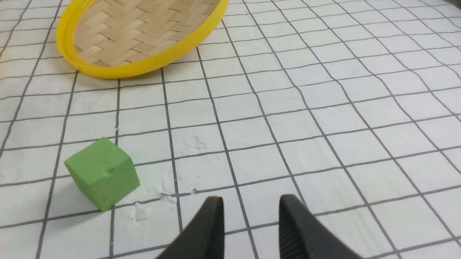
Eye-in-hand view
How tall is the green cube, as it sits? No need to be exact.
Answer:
around 4 cm
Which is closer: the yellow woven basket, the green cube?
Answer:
the green cube
